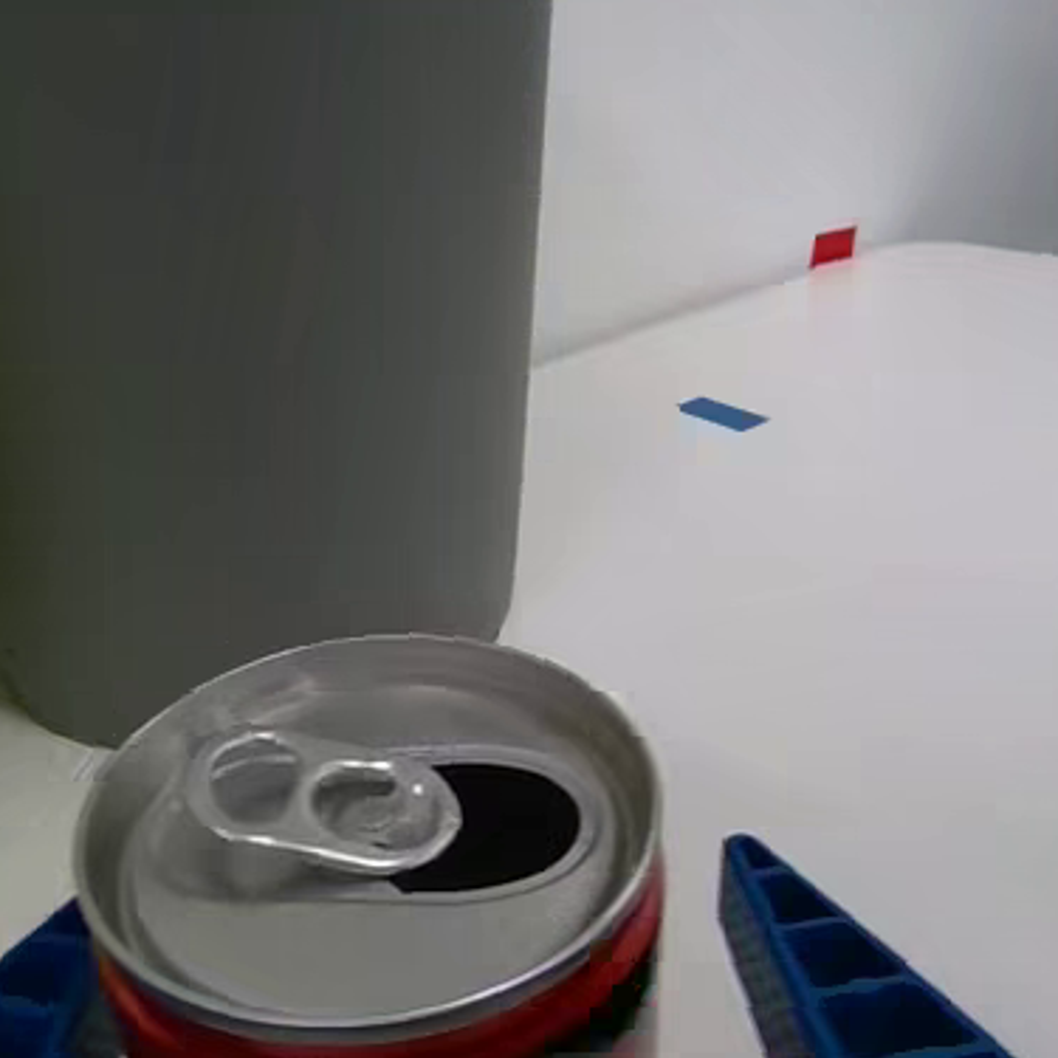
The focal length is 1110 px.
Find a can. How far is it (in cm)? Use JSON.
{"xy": [382, 997], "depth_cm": 8.4}
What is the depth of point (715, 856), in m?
0.237
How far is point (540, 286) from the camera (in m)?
0.531
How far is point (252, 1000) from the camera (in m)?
0.085
